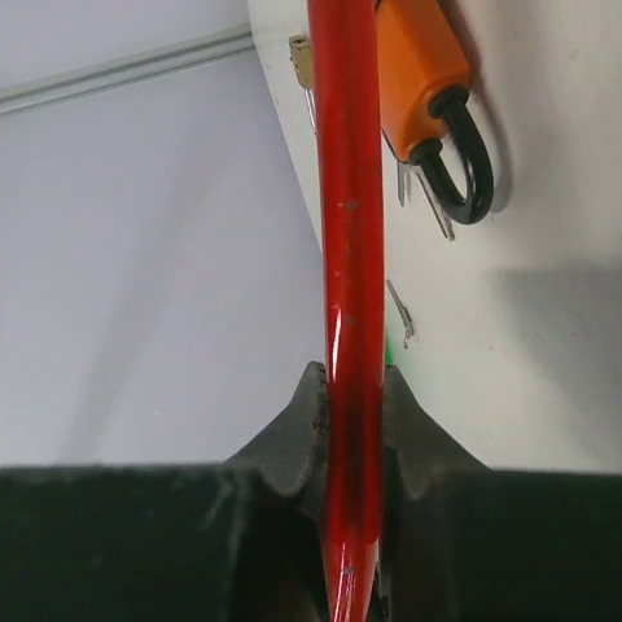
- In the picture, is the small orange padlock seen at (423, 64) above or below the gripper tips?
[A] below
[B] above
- B
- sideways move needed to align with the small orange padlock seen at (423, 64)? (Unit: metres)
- Right: 0.016 metres.
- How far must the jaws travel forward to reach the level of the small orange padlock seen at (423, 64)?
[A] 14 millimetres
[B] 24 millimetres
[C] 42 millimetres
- C
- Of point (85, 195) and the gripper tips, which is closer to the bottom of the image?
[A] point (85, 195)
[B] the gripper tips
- B
